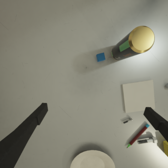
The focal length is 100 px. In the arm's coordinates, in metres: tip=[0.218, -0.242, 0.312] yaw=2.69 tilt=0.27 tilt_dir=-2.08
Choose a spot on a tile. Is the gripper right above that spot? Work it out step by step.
Tile: pixel (138, 96)
Where the gripper would land: (87, 83)
Error right in the image ~ 0.178 m
Error up in the image ~ -0.038 m
Image right, in the arm's axes = (cos(yaw), sin(yaw)) = (cos(2.69), sin(2.69)) = (-0.900, 0.436)
Image up, in the arm's axes = (-sin(yaw), cos(yaw)) = (-0.436, -0.900)
Move = error right * image right + error up * image up = 0.178 * (-0.900, 0.436) + (-0.038) * (-0.436, -0.900) = (-0.144, 0.112) m
New position = tip + move = (0.218, -0.242) + (-0.144, 0.112) = (0.074, -0.130) m
Length of the move = sqrt((-0.144)**2 + 0.112**2) = 0.182 m
Lined up (within 0.02 m)? 0.182 >= 0.02, so no
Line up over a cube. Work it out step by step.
Cube: pixel (100, 57)
Where the gripper would land: (87, 83)
Error right in the image ~ 0.036 m
Error up in the image ~ 0.088 m
Image right, in the arm's axes = (cos(yaw), sin(yaw)) = (cos(2.69), sin(2.69)) = (-0.900, 0.436)
Image up, in the arm's axes = (-sin(yaw), cos(yaw)) = (-0.436, -0.900)
Move = error right * image right + error up * image up = 0.036 * (-0.900, 0.436) + 0.088 * (-0.436, -0.900) = (-0.071, -0.064) m
New position = tip + move = (0.218, -0.242) + (-0.071, -0.064) = (0.147, -0.306) m
Length of the move = sqrt((-0.071)**2 + (-0.064)**2) = 0.096 m
Already lined up (within 0.02 m)? 0.096 >= 0.02, so no
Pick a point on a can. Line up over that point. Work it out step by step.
Can: pixel (134, 43)
Where the gripper would land: (87, 83)
Error right in the image ~ 0.084 m
Error up in the image ~ 0.099 m
Image right, in the arm's axes = (cos(yaw), sin(yaw)) = (cos(2.69), sin(2.69)) = (-0.900, 0.436)
Image up, in the arm's axes = (-sin(yaw), cos(yaw)) = (-0.436, -0.900)
Move = error right * image right + error up * image up = 0.084 * (-0.900, 0.436) + 0.099 * (-0.436, -0.900) = (-0.119, -0.052) m
New position = tip + move = (0.218, -0.242) + (-0.119, -0.052) = (0.099, -0.294) m
Length of the move = sqrt((-0.119)**2 + (-0.052)**2) = 0.130 m
Already lined up (within 0.02 m)? 0.130 >= 0.02, so no
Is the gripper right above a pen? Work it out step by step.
Pen: pixel (138, 135)
Where the gripper would land: (87, 83)
Error right in the image ~ 0.191 m
Error up in the image ~ -0.184 m
Image right, in the arm's axes = (cos(yaw), sin(yaw)) = (cos(2.69), sin(2.69)) = (-0.900, 0.436)
Image up, in the arm's axes = (-sin(yaw), cos(yaw)) = (-0.436, -0.900)
Move = error right * image right + error up * image up = 0.191 * (-0.900, 0.436) + (-0.184) * (-0.436, -0.900) = (-0.092, 0.249) m
New position = tip + move = (0.218, -0.242) + (-0.092, 0.249) = (0.126, 0.007) m
Length of the move = sqrt((-0.092)**2 + 0.249**2) = 0.265 m
Lined up (within 0.02 m)? 0.265 >= 0.02, so no
